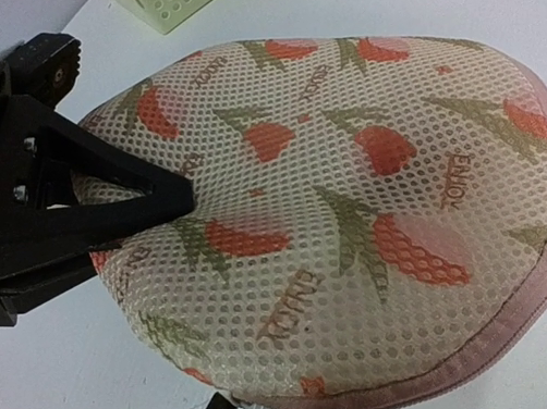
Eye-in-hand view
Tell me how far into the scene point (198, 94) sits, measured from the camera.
~162mm
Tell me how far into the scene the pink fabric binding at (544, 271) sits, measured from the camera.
~75mm
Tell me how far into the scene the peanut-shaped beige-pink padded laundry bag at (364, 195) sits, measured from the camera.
~112mm
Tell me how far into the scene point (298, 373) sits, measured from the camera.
~77mm
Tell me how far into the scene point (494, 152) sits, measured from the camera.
~98mm
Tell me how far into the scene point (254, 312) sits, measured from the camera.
~89mm
